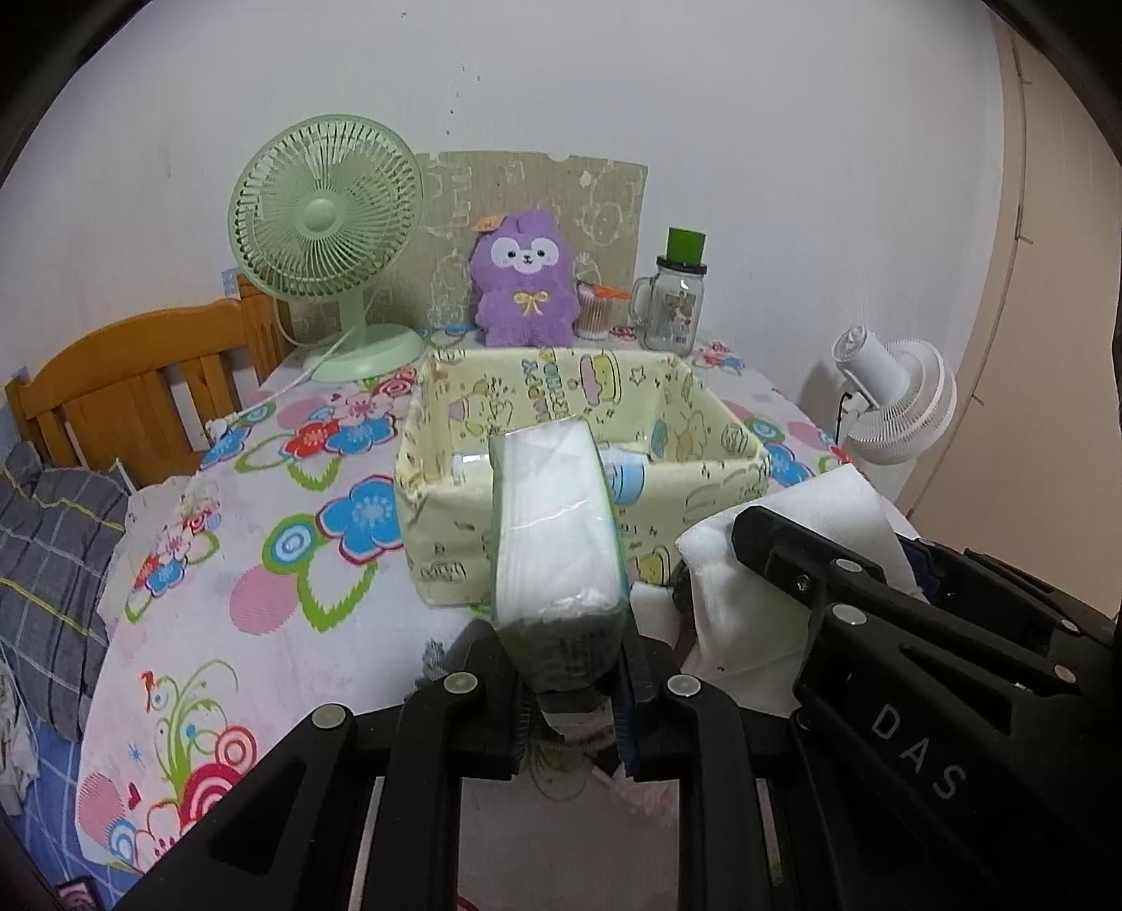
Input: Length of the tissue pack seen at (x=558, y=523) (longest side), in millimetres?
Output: 59
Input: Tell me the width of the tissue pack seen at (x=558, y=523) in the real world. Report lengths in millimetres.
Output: 22
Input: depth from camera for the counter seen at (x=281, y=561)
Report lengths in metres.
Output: 0.252
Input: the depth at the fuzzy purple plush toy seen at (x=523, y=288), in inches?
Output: 19.9
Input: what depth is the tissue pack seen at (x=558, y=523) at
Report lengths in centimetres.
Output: 8.0
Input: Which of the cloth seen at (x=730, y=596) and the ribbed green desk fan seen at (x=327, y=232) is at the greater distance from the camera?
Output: ribbed green desk fan
